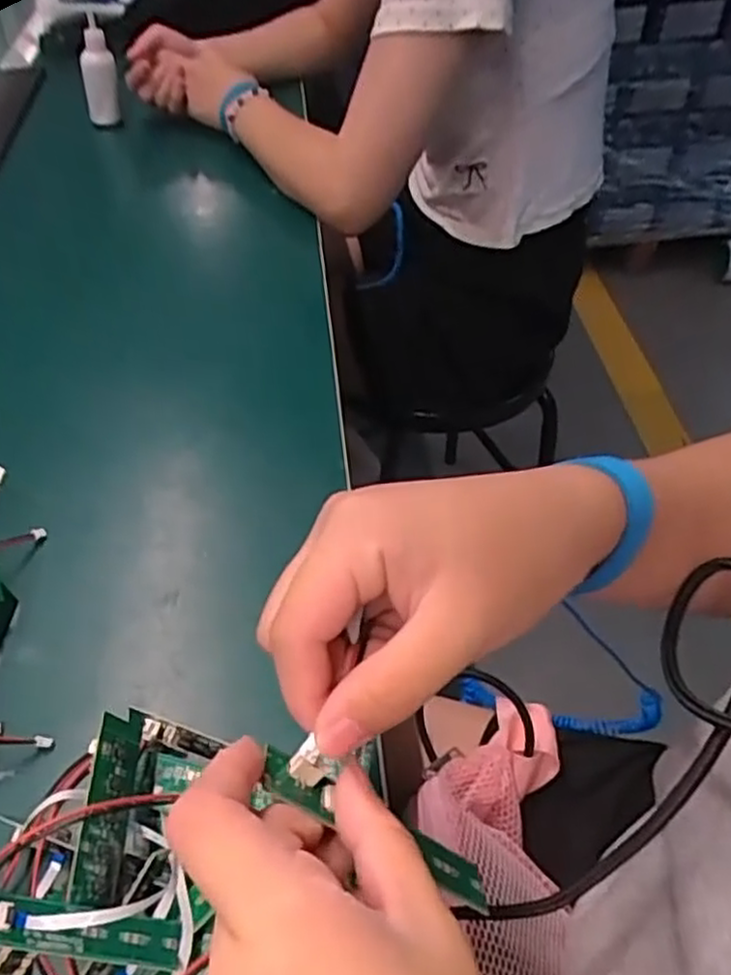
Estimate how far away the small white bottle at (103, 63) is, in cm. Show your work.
Endpoints: (90, 13), (107, 128)
Physical span ≈ 12.7 cm
Span in the image = √((107 - 90)² + (128 - 13)²) = 116 px
Focal length ≈ 730 px
Distance from the camera = focal length × physical span / span in the image = 730 × 12.7 / 116 = 79.9 cm
